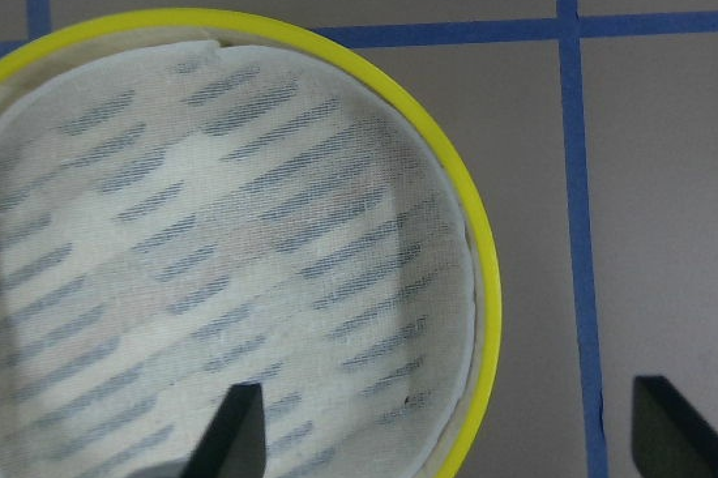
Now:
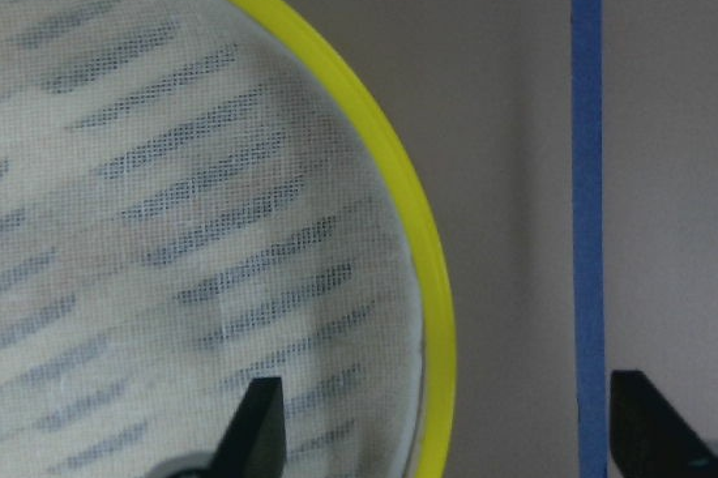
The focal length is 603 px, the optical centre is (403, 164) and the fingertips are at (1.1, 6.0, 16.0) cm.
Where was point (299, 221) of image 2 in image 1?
[384, 216]
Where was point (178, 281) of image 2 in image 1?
[302, 261]
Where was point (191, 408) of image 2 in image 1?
[313, 350]
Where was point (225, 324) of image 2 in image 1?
[335, 290]
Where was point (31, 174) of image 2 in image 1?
[200, 191]
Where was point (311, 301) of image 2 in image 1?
[394, 271]
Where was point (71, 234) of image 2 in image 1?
[228, 232]
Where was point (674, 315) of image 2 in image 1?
[643, 278]
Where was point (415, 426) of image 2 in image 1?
[472, 352]
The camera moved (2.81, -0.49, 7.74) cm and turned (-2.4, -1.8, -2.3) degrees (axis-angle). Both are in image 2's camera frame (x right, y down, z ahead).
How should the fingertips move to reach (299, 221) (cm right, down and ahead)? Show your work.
In image 1: (384, 216)
Lens distortion: small
With the camera's turn undone = (384, 216) rotated by (2.4, 1.8, 2.3) degrees = (401, 190)
Shift in x = 401 - 299 = 102 px
Pixels from centre = 401 - 403 = -2 px
Depth = (focal length · move right - pixels from centre · move ahead) / shift = (603 · 2.81 - (-2) · 7.74) / 102 = (1694.43 - (-15.48)) / 102 = 1709.91 / 102 = 16.8 cm
Right of the camera = (x - centre x) · depth / focal length = (299 - 403) · 16.8 / 603 = -2.9 cm
Down from the camera = (y - centre y) · depth / focal length = (221 - 164) · 16.8 / 603 = 1.6 cm
From the fingertips = (right, down, depth) - fingertips = (-2.9, 1.6, 16.8) - (1.1, 6.0, 16.0) = (-4.0, -4.4, 0.8) cm
Between the fingers? no
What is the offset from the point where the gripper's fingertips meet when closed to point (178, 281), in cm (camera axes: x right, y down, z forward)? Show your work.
In image 1: (302, 261)
Lens distortion: small
With the camera's turn undone = (302, 261) rotated by (2.4, 1.8, 2.3) degrees = (319, 231)
Shift in x = 319 - 178 = 141 px
Pixels from centre = 319 - 403 = -84 px
Depth = (focal length · move right - pixels from centre · move ahead) / shift = (603 · 2.81 - (-84) · 7.74) / 141 = (1694.43 - (-650.16)) / 141 = 2344.59 / 141 = 16.6 cm
Right of the camera = (x - centre x) · depth / focal length = (178 - 403) · 16.6 / 603 = -6.2 cm
Down from the camera = (y - centre y) · depth / focal length = (281 - 164) · 16.6 / 603 = 3.2 cm
From the fingertips = (right, down, depth) - fingertips = (-6.2, 3.2, 16.6) - (1.1, 6.0, 16.0) = (-7.3, -2.8, 0.6) cm
Between the fingers? no
